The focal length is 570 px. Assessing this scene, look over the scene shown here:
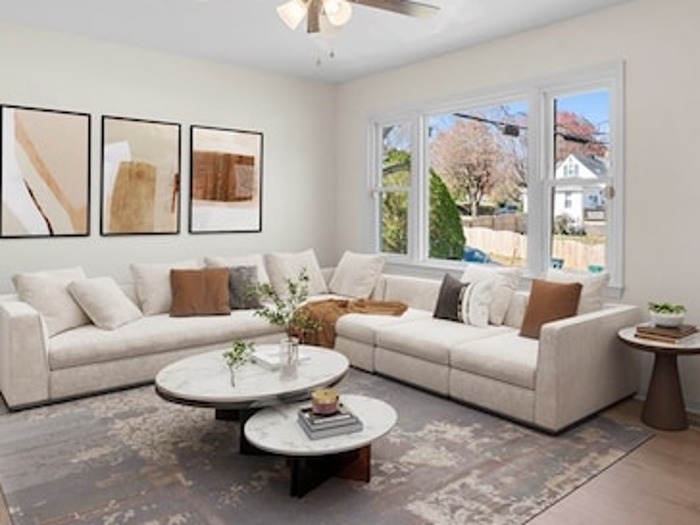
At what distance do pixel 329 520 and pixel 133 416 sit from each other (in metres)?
1.72

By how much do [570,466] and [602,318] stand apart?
0.97 meters

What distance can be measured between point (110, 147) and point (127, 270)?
104 cm

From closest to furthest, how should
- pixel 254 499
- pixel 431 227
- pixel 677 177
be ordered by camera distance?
pixel 254 499 < pixel 677 177 < pixel 431 227

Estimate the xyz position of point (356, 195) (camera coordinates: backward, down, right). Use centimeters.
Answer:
(-605, -73, 10)

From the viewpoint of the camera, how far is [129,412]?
3.70m

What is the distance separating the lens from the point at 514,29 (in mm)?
4065

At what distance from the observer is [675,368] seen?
121 inches

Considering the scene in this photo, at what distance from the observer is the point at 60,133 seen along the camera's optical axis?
4713 millimetres

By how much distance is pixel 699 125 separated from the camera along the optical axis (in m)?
3.14

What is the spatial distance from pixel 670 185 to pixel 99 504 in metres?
3.45

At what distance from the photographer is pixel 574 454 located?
2.83m

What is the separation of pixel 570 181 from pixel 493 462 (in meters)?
2.17

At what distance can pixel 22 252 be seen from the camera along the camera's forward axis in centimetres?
468

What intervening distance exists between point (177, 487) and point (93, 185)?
9.91ft

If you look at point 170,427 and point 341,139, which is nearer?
point 170,427

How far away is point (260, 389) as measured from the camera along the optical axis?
2851 mm

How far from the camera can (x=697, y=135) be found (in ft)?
10.3

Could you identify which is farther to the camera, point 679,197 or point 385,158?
point 385,158

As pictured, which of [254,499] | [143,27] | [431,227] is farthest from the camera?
[431,227]

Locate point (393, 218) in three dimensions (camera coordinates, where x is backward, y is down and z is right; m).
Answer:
(-5.75, -0.46, 0.46)

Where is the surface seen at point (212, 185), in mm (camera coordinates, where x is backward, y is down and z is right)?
(-5481, -740, -1250)

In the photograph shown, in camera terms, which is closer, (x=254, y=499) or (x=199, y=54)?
(x=254, y=499)
